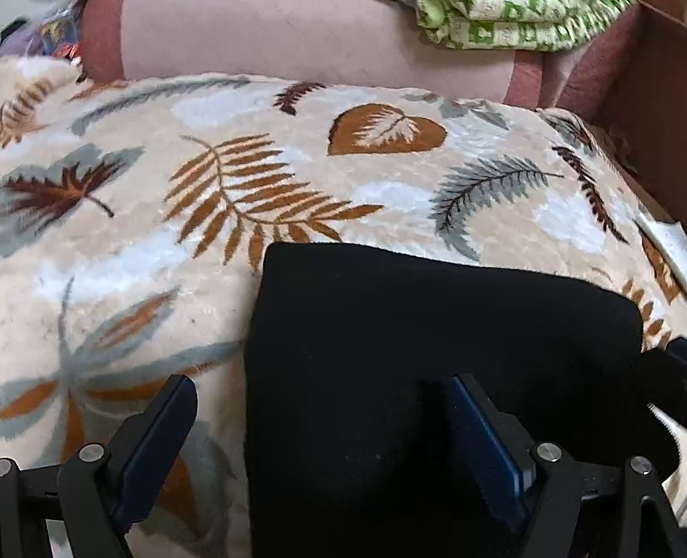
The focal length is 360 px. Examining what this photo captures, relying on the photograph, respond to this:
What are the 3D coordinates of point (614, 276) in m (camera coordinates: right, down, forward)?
(0.260, -0.003, 0.273)

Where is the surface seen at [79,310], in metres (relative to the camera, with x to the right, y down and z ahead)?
(-0.148, 0.018, 0.163)

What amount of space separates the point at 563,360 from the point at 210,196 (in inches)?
9.59

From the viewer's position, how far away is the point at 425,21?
0.404 meters

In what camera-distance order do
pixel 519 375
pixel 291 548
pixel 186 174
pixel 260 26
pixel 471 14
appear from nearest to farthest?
1. pixel 291 548
2. pixel 519 375
3. pixel 186 174
4. pixel 471 14
5. pixel 260 26

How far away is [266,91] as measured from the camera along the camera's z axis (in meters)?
0.383

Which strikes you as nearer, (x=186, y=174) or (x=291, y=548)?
(x=291, y=548)

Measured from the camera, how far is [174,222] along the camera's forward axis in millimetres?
221

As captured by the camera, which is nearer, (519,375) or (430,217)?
(519,375)

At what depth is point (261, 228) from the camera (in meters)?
0.230

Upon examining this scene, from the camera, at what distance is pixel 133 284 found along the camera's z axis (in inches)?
7.22

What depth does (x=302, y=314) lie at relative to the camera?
149 millimetres

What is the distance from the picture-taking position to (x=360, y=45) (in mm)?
448

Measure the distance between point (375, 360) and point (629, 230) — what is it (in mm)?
407

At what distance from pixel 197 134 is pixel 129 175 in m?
0.080

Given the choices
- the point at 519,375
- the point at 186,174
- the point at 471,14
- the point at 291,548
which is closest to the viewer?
the point at 291,548

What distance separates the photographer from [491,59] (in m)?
0.479

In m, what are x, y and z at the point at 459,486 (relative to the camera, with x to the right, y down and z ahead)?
(0.041, 0.071, 0.105)

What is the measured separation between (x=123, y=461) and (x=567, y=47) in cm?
74.5

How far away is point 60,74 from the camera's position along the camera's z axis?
1.125 ft

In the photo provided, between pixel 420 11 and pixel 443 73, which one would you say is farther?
pixel 443 73

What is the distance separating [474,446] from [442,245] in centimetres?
18.0

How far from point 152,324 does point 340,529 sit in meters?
0.137
